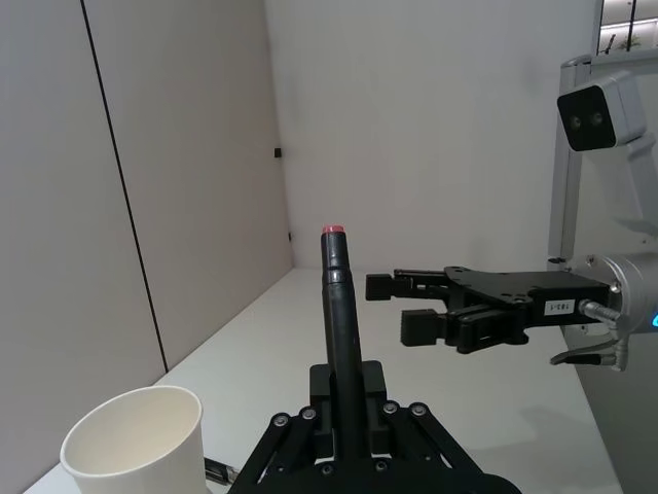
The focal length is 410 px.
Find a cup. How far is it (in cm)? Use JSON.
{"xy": [136, 445], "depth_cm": 31.0}
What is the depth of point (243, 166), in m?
0.70
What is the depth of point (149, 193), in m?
0.51
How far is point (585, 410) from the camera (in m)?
0.43
